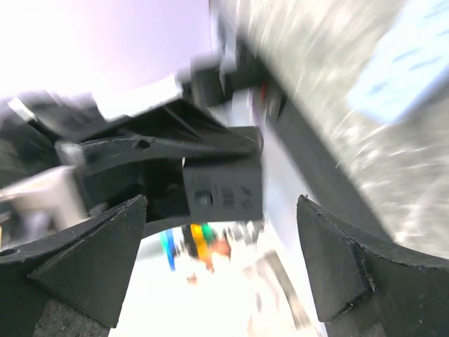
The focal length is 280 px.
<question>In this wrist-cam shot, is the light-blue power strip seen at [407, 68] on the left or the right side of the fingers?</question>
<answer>right</answer>
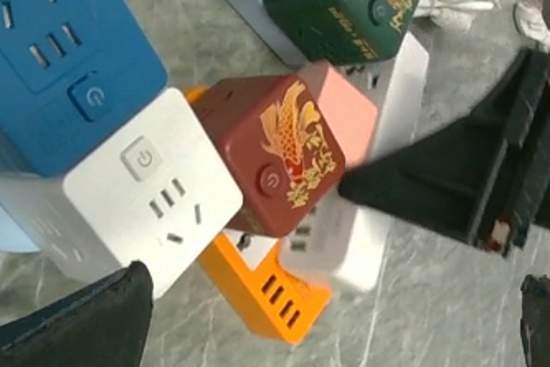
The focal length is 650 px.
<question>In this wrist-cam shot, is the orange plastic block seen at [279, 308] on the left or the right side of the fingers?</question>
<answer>left</answer>
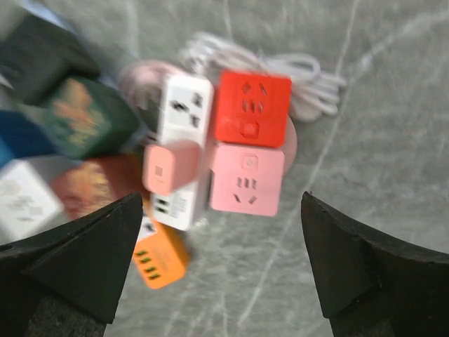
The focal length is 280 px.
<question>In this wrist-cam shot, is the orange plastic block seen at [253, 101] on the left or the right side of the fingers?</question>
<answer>right</answer>
